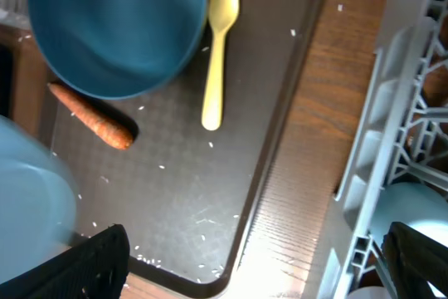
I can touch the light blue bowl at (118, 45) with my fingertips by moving 16cm to the left, 5cm up and 27cm forward.
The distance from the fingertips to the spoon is 23cm.
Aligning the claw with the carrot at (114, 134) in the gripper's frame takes 16cm to the left and 4cm down.
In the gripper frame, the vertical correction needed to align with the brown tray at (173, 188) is 11cm down.
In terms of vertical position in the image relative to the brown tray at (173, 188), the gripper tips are further down.
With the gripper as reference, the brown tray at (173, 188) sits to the left.
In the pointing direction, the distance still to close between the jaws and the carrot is 21cm.
